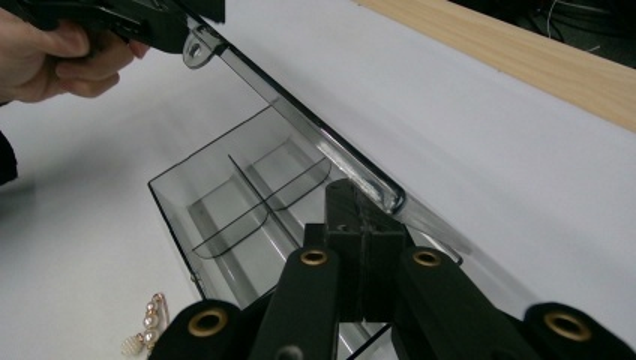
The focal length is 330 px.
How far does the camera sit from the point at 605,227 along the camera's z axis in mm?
205

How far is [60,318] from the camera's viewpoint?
0.241 meters

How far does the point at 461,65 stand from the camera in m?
0.314

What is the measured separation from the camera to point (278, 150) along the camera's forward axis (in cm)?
29.3

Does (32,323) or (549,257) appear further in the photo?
(32,323)

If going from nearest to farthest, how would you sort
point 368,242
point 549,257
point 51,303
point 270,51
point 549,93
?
1. point 368,242
2. point 549,257
3. point 51,303
4. point 549,93
5. point 270,51

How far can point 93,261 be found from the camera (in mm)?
264

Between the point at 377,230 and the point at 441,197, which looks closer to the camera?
the point at 377,230

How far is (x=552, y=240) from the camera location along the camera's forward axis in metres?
0.207

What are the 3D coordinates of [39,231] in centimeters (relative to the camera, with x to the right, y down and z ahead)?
(-25.4, 4.7, 29.6)

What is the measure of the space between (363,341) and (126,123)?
33.7 centimetres

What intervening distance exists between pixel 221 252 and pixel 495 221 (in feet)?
0.640

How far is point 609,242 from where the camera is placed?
20.0 centimetres

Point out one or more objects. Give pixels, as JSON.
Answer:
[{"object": "hinged lid", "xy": [300, 123]}]

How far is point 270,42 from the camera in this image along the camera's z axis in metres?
0.401

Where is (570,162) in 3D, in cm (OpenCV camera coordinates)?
(18.4, -1.2, 23.5)

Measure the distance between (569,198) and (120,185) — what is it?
1.214ft

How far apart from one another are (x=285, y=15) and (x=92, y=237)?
1.126 feet
